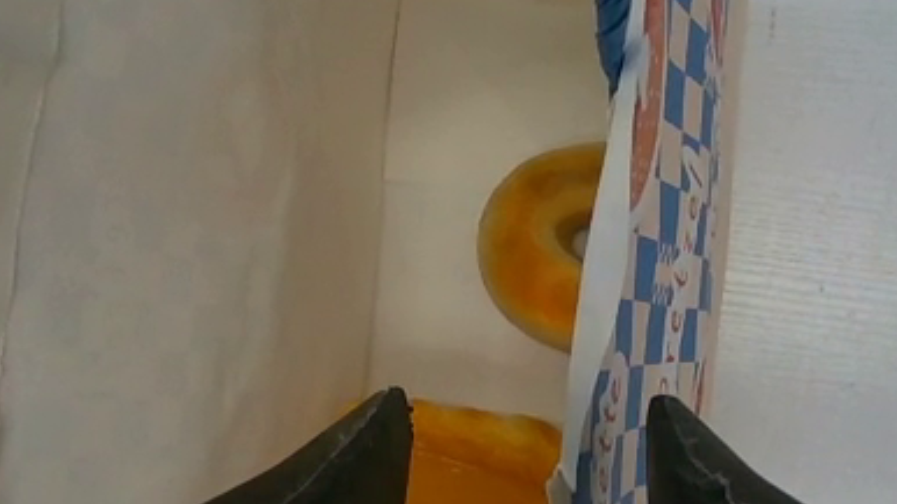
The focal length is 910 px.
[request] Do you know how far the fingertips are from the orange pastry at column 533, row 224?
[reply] 215 mm
